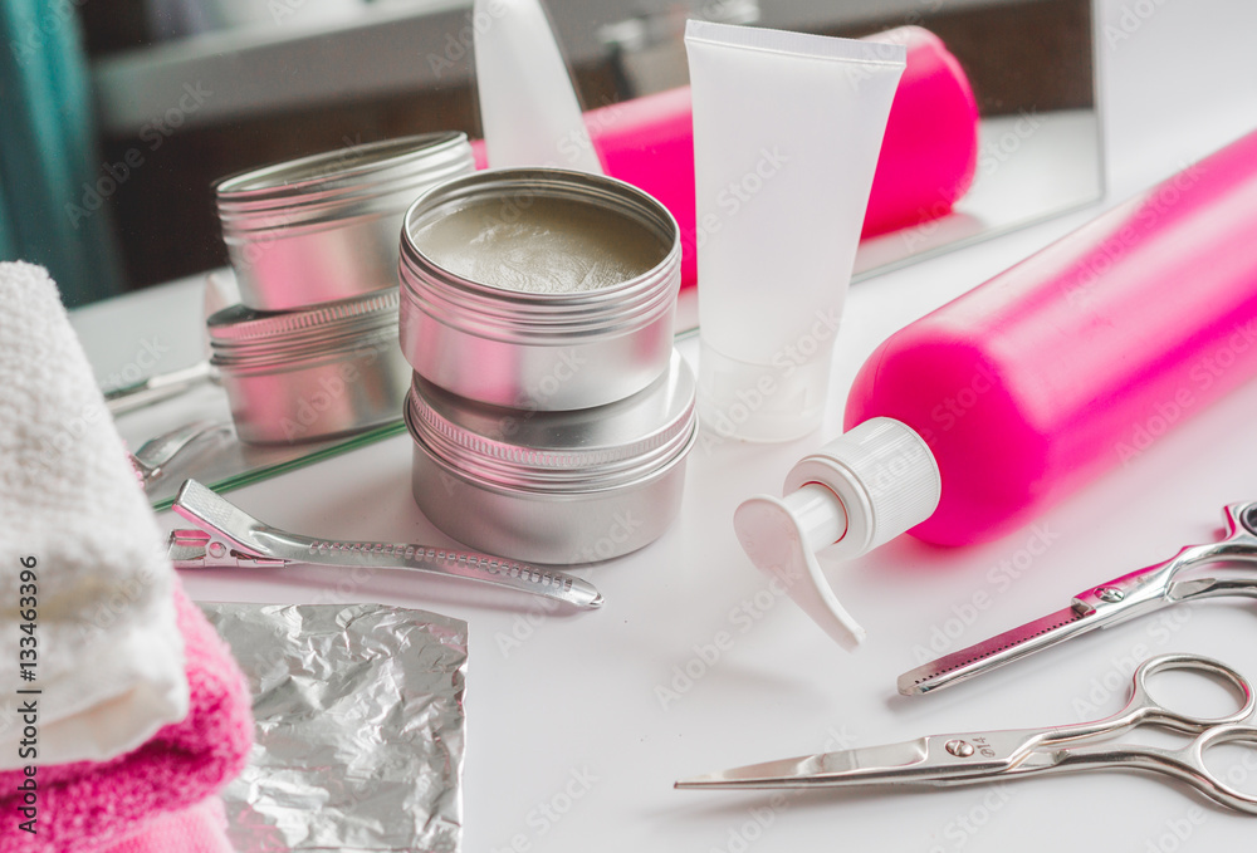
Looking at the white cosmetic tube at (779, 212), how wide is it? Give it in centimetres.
4.6 centimetres.

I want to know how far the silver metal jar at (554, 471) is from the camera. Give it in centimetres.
39.1 centimetres.

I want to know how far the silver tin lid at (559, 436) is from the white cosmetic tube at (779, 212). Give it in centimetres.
9.3 centimetres.

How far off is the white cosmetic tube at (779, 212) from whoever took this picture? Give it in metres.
0.427 metres.

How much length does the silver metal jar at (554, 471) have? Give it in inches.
2.8 inches.

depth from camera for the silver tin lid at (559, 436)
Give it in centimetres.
39.0 centimetres.

